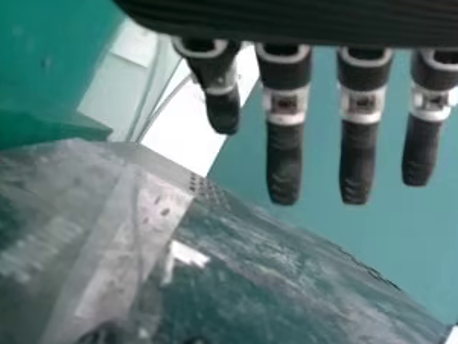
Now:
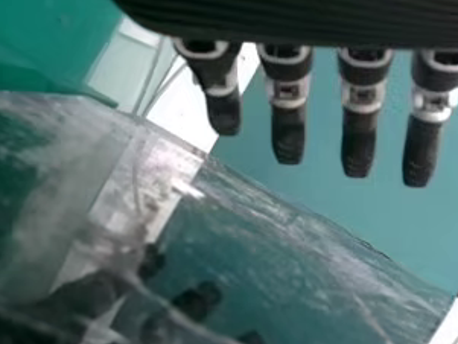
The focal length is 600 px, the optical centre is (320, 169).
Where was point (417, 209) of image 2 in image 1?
[420, 225]
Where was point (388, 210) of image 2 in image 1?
[391, 228]
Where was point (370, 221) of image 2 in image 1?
[373, 240]
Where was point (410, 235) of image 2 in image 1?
[413, 252]
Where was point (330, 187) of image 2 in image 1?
[331, 207]
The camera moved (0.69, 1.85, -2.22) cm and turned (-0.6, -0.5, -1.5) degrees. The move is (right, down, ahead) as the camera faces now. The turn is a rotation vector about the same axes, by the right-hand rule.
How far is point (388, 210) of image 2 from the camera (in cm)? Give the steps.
Same point in image 1: (391, 228)
Lens distortion: small
Without the rotation = (391, 228) rotated by (0.6, 0.5, 1.5) degrees = (395, 224)
Disparity in y = 224 - 210 = 14 px
Pixels from centre = 224 - 169 = 55 px
Depth = (focal length × move down - pixels from centre × move ahead) / disparity = (600 × 1.85 - 55 × (-2.22)) / 14 = (1110 - (-122.1)) / 14 = 1232.1 / 14 = 88.0 cm
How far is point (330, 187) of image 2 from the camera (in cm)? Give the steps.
Same point in image 1: (331, 207)
Lens distortion: small
Without the rotation = (331, 207) rotated by (0.6, 0.5, 1.5) degrees = (335, 201)
Disparity in y = 201 - 187 = 14 px
Pixels from centre = 201 - 169 = 32 px
Depth = (focal length × move down - pixels from centre × move ahead) / disparity = (600 × 1.85 - 32 × (-2.22)) / 14 = (1110 - (-71.04)) / 14 = 1181.04 / 14 = 84.4 cm
